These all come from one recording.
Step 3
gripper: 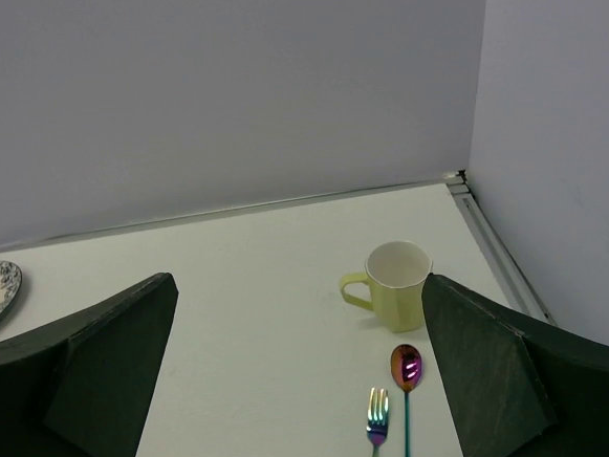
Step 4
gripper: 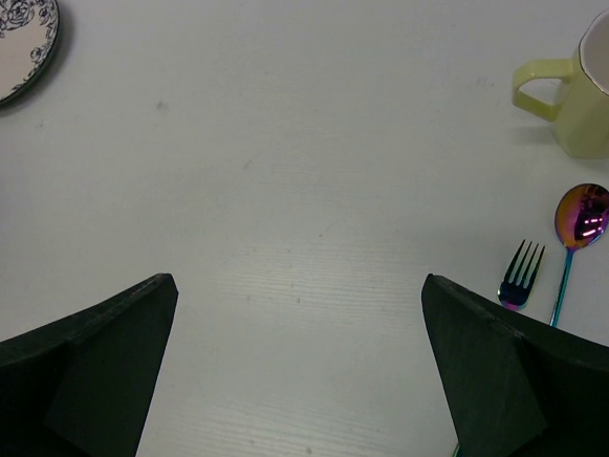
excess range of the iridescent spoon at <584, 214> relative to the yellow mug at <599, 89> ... 6 centimetres.
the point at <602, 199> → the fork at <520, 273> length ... 8 centimetres.
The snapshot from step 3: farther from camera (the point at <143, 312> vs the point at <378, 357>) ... The point at <378, 357>.
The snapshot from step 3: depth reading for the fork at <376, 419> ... 48 centimetres.
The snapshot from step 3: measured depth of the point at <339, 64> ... 68 centimetres.
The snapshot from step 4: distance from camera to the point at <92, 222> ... 49 centimetres.
